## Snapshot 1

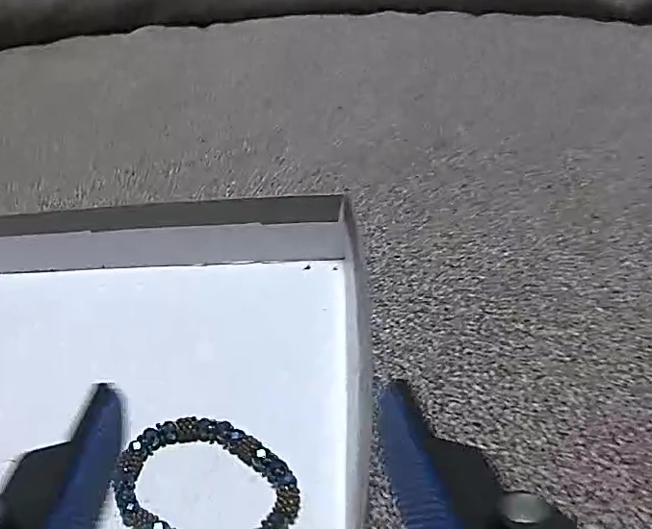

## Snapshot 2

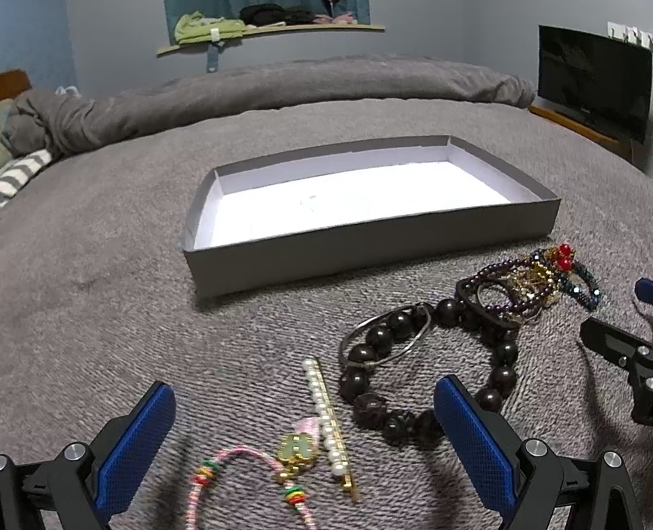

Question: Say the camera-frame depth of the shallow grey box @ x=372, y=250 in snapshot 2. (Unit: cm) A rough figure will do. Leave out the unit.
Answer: 20

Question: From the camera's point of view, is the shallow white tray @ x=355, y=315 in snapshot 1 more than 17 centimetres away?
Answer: Yes.

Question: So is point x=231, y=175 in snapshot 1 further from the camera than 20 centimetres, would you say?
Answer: Yes.

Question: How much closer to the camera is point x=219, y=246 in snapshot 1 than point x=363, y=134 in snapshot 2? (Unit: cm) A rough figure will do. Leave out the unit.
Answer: 22

